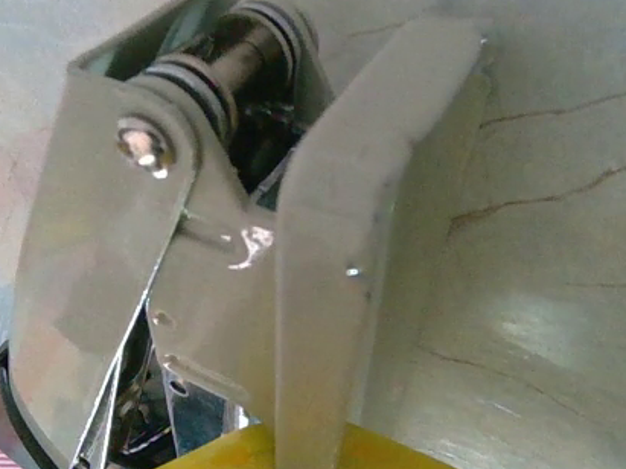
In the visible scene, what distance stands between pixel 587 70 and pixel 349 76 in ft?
0.08

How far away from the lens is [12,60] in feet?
0.48

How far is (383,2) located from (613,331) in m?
0.04

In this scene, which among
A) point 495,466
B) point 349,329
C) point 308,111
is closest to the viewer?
point 349,329

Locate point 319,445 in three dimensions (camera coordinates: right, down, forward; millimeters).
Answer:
(1, 22, 62)

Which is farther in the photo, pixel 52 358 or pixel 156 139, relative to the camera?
pixel 52 358

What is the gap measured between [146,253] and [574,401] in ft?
0.19

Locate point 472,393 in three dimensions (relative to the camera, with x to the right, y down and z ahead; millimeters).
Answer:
(24, 24, 92)

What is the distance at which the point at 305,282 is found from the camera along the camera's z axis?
0.166 feet

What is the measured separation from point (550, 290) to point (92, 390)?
0.07 m

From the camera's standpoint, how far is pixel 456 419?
0.10 metres

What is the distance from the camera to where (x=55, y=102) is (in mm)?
143

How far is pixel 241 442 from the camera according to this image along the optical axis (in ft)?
0.27

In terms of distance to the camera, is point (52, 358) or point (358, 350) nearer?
point (358, 350)

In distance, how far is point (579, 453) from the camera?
0.08 meters

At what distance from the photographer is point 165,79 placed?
0.06 meters

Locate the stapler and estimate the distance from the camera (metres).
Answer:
[183,250], 0.065 metres

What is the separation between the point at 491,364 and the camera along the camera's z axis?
0.09 metres
